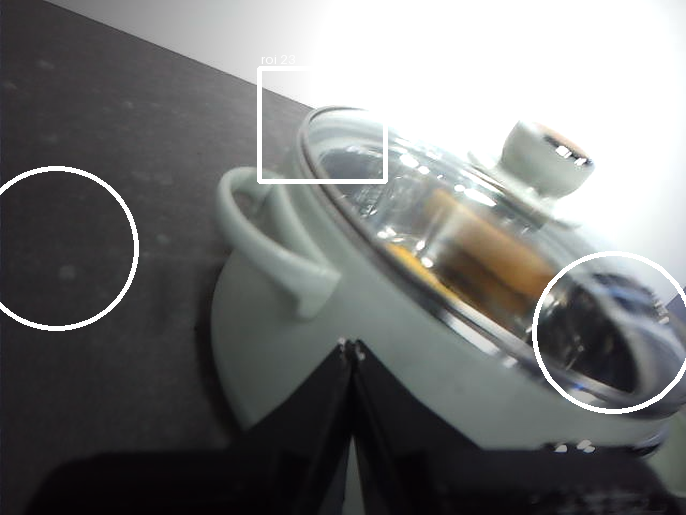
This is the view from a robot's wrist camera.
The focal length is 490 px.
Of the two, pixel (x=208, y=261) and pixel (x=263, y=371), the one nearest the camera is pixel (x=263, y=371).
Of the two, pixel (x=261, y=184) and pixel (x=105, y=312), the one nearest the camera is pixel (x=261, y=184).
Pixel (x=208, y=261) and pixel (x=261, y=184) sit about 15 centimetres from each other.
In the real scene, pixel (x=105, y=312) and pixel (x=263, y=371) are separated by 11 centimetres, point to point.
